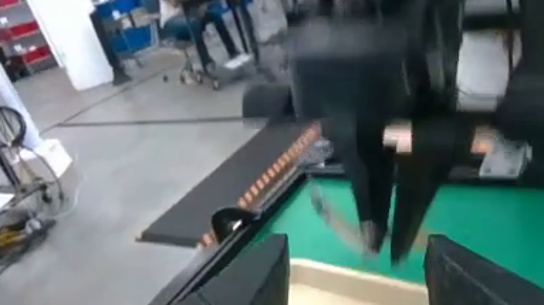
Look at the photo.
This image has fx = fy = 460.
How far away does point (306, 176) sit from the point where this was shot? I need it in feet. Return JSON.

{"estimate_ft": 2.5}

Compute the depth of point (4, 50) in camera coordinates. I need it in feet. Return JSON.

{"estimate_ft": 18.0}

Compute the depth of point (58, 163) in camera coordinates. I need it in feet. Return JSON.

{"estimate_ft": 11.5}

Estimate the distance from the camera to point (456, 115). I need it in feet. Return JSON.

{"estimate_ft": 0.8}

At what distance from the camera does point (485, 149) appear? I need it in feet. Return JSON.

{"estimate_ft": 2.1}

Please tell me whether point (58, 48) or point (7, 126) is farther from the camera. Return JSON.

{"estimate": "point (58, 48)"}

